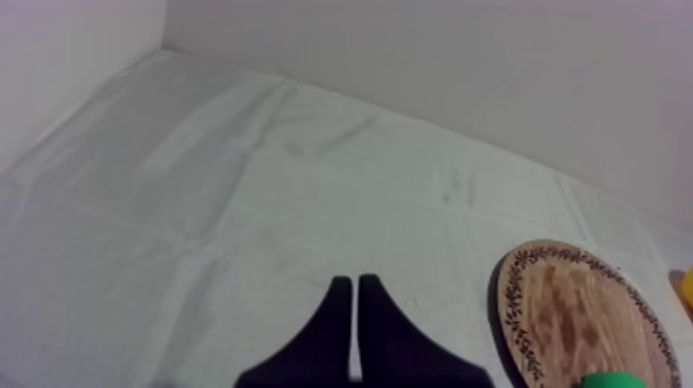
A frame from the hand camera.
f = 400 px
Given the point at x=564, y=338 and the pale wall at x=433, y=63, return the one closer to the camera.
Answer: the point at x=564, y=338
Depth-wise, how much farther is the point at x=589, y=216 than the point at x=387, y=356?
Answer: 501 mm
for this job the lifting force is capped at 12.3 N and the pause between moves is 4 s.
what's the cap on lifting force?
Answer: the lifting force is capped at 12.3 N.
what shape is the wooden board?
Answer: round
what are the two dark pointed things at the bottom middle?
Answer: the gripper's fingers
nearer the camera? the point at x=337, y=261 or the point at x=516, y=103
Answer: the point at x=337, y=261
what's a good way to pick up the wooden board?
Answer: clear the top, then hold its edge
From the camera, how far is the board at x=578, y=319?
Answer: 367 mm
